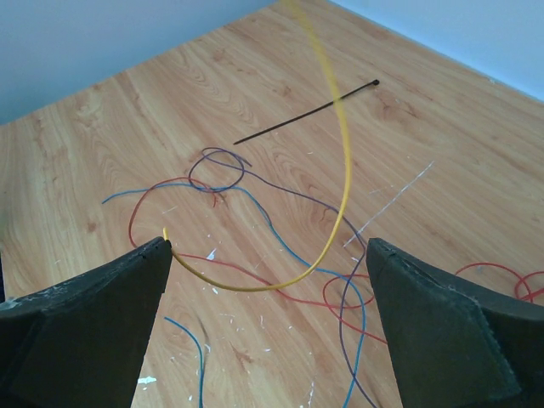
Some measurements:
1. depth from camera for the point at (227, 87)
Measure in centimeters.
56.9 centimeters
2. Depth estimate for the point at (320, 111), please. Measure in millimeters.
497 millimeters
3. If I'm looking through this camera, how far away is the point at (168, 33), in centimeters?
68.9 centimeters
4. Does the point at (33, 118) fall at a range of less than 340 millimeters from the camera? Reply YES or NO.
NO
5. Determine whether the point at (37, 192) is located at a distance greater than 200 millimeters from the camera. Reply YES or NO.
YES
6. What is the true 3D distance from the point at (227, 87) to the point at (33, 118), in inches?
14.4 inches
